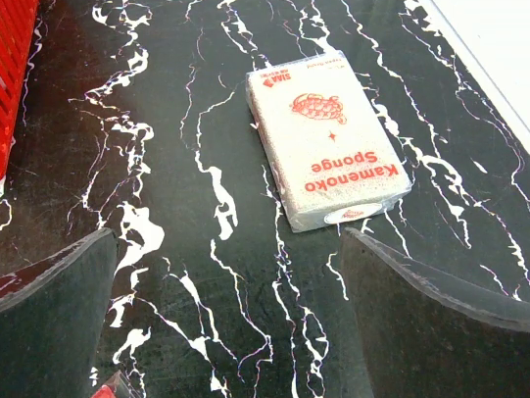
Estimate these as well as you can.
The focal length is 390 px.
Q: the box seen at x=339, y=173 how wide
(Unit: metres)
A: 0.072 m
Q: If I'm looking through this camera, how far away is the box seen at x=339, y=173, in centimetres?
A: 21.7 cm
